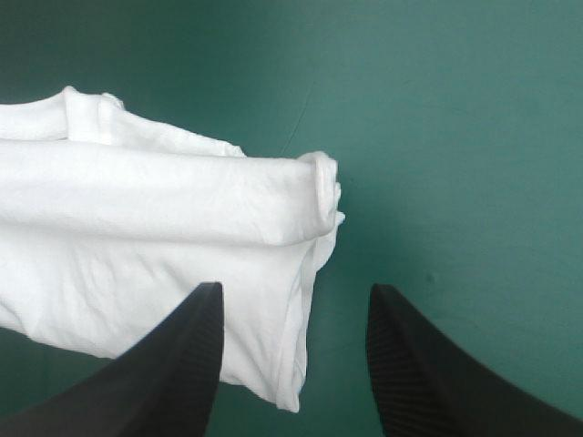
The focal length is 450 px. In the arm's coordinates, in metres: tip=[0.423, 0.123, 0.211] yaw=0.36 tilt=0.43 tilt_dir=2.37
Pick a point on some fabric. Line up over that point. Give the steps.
Fabric: at (128, 209)
Going straight down, the gripper lands at: (335, 261)
Offset right in the image: about -0.108 m
Offset up in the image: about 0.027 m
Image right, in the arm's axes = (cos(yaw), sin(yaw)) = (cos(0.36), sin(0.36)) = (0.936, 0.352)
Image up, in the arm's axes = (-sin(yaw), cos(yaw)) = (-0.352, 0.936)
Move = offset right * image right + offset up * image up = -0.108 * (0.936, 0.352) + 0.027 * (-0.352, 0.936) = (-0.111, -0.013) m
Goal = tip + move = (0.423, 0.123) + (-0.111, -0.013) = (0.312, 0.110) m
Distance to move = sqrt((-0.111)^2 + (-0.013)^2) = 0.112 m
Lined up to begin with (within 0.02 m)? 0.112 >= 0.02, so no
